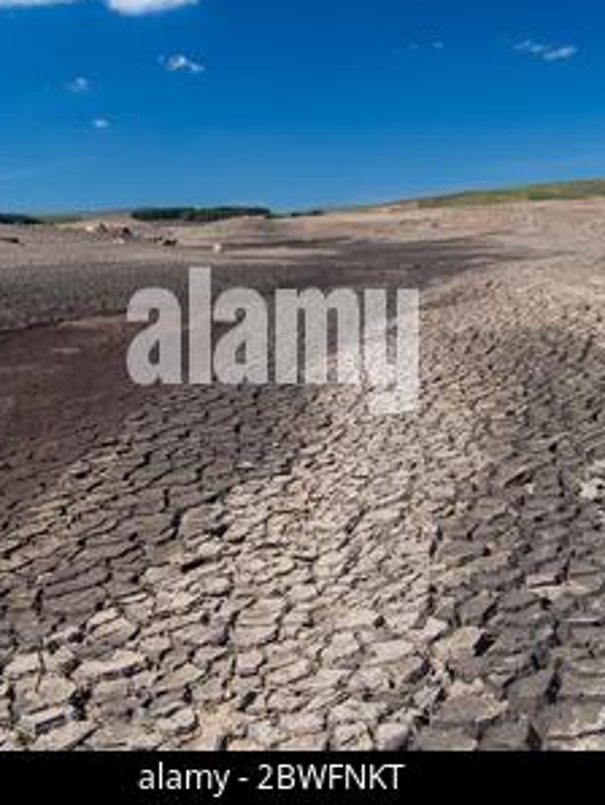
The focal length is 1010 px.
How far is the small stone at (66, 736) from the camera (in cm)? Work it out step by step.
Endpoints: (31, 749), (93, 724)
Real size ≈ 33.2 cm
Apparent size = √((93 − 31)² + (749 − 724)²) = 67 px
Depth = focal length × real size / apparent size = 1010 × 33.2 / 67 = 500.5 cm
